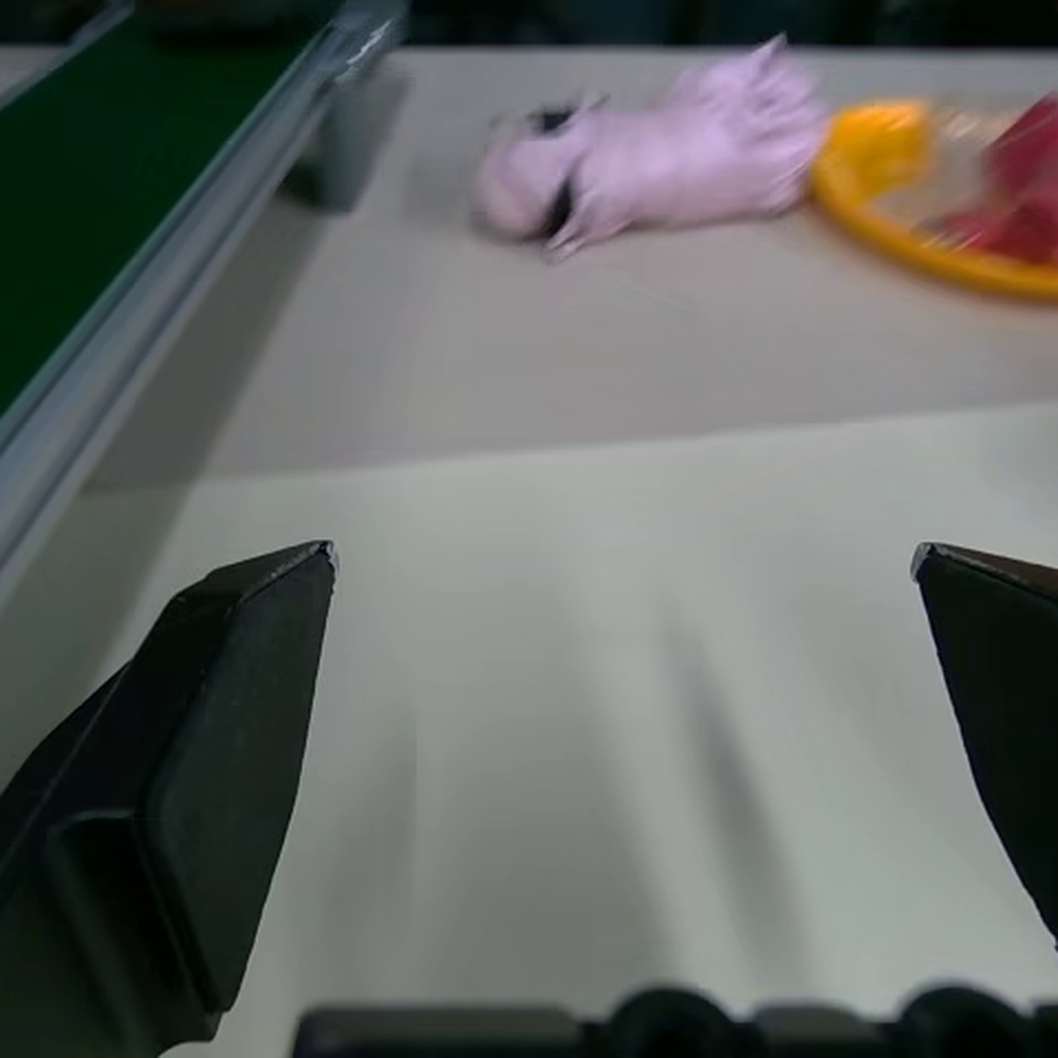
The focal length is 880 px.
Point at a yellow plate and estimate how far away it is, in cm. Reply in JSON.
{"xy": [878, 142], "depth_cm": 45.5}
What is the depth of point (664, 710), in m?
0.23
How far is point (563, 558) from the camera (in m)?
0.26
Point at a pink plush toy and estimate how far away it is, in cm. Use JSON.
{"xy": [726, 148], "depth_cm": 38.4}
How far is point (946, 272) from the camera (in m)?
0.39
